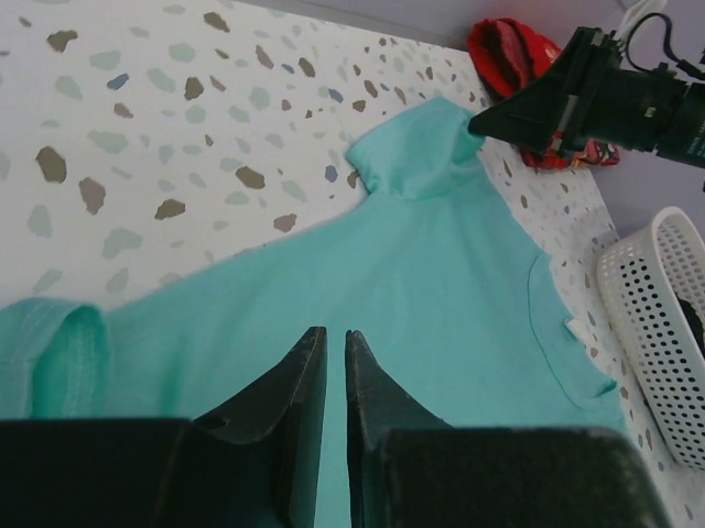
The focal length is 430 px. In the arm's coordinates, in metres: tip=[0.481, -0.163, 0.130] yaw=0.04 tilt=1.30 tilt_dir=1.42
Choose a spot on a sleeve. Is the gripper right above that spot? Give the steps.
Sleeve: at (416, 156)
Where the gripper would land: (219, 379)
Gap right in the image ≈ 0.154 m
Gap up in the image ≈ 0.212 m
Image right, in the arm's axes = (cos(yaw), sin(yaw)) = (cos(0.04), sin(0.04)) = (0.999, 0.040)
Image up, in the arm's axes = (-sin(yaw), cos(yaw)) = (-0.040, 0.999)
Move = gap right × image right + gap up × image up = 0.154 × (0.999, 0.040) + 0.212 × (-0.040, 0.999) = (0.145, 0.218) m
Target = tip + move = (0.481, -0.163) + (0.145, 0.218) = (0.626, 0.055) m
Distance to move = √(0.145² + 0.218²) = 0.262 m
Lined up (within 0.02 m)? 0.262 ≥ 0.02, so no
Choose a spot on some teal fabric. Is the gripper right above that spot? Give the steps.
Teal fabric: at (432, 270)
Where the gripper would land: (219, 379)
Gap right in the image ≈ 0.178 m
Gap up in the image ≈ 0.110 m
Image right, in the arm's axes = (cos(yaw), sin(yaw)) = (cos(0.04), sin(0.04)) = (0.999, 0.040)
Image up, in the arm's axes = (-sin(yaw), cos(yaw)) = (-0.040, 0.999)
Move = gap right × image right + gap up × image up = 0.178 × (0.999, 0.040) + 0.110 × (-0.040, 0.999) = (0.173, 0.117) m
Target = tip + move = (0.481, -0.163) + (0.173, 0.117) = (0.654, -0.046) m
Distance to move = √(0.173² + 0.117²) = 0.209 m
Lined up (within 0.02 m)? 0.209 ≥ 0.02, so no
